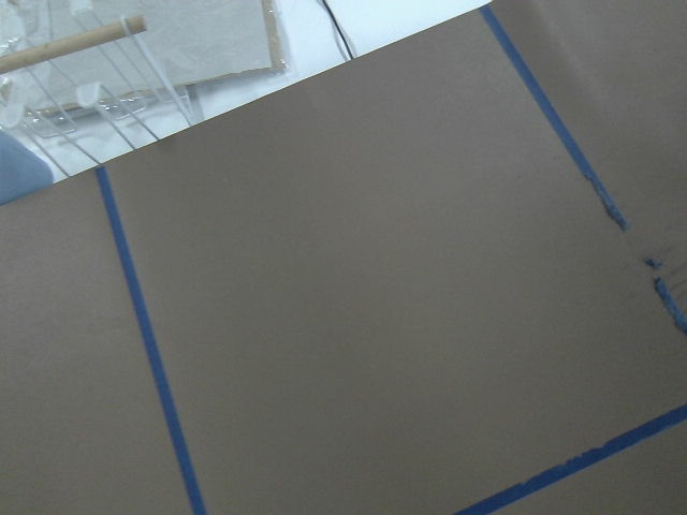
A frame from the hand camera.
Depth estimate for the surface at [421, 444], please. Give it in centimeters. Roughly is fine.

around 39 cm

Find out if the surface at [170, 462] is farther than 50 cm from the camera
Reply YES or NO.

NO

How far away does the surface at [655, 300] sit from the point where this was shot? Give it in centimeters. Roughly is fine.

around 41 cm

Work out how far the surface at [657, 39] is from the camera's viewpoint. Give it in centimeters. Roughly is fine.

around 47 cm

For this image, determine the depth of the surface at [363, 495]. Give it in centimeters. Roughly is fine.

around 38 cm

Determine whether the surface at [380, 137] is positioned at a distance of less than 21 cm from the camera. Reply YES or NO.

NO

